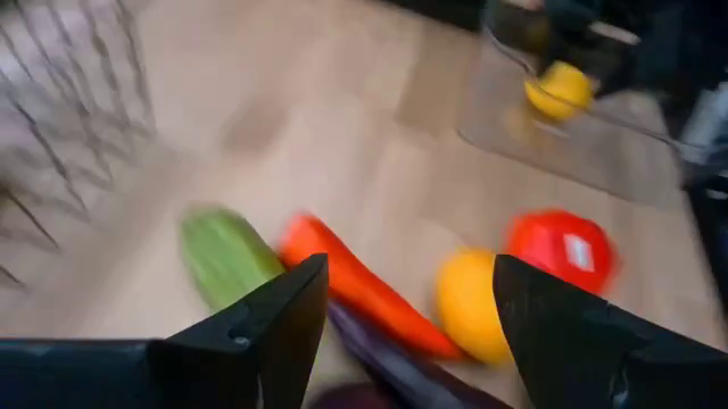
the spot at column 386, row 161 depth estimate (millimeters)	353
point-to-point distance the spot at column 514, row 36–the spot at column 214, row 343 (millimeters)	549
distance from the spot at column 386, row 161 to the spot at column 118, row 295 (millimeters)	238
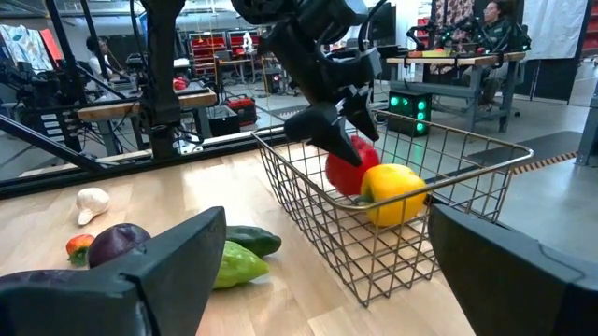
the spot at column 115, row 152 depth estimate (millimeters)	1881
point-to-point distance the spot at column 115, row 152–the spot at column 402, row 52 (millimeters)	2873
distance from the spot at column 265, row 119 to the spot at column 409, row 98 (millimeters)	1674
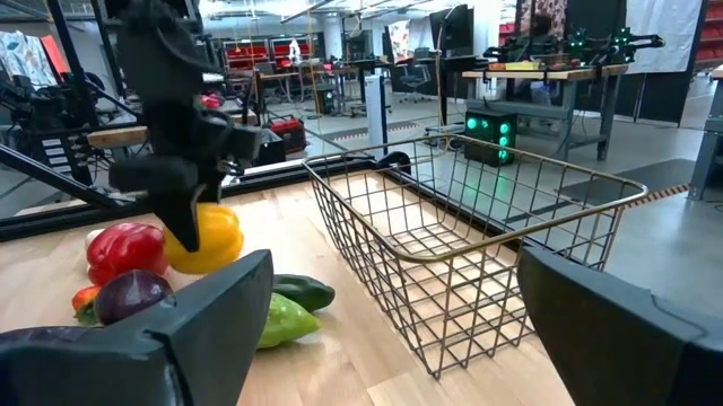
the spot at column 54, row 49 depth estimate (millimeters)	4816
point-to-point distance the spot at column 54, row 49–the spot at column 634, row 125 (millimeters)	7052
distance from the spot at column 566, row 90 to the spot at column 289, row 229 (millimeters)	2762
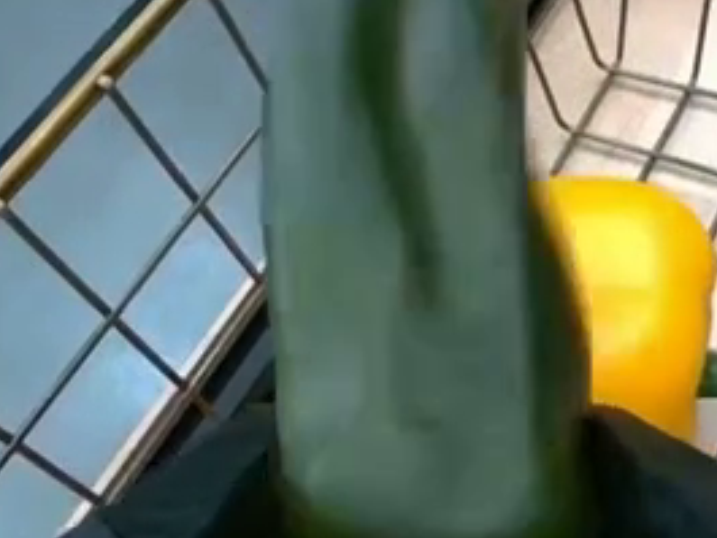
the spot at column 537, row 479 depth estimate (millimeters)	84
point-to-point distance the spot at column 358, row 509–the spot at column 12, row 109 (millimeters)	1660
distance from the spot at column 133, row 225 to the spot at column 499, row 41 (millimeters)	1320
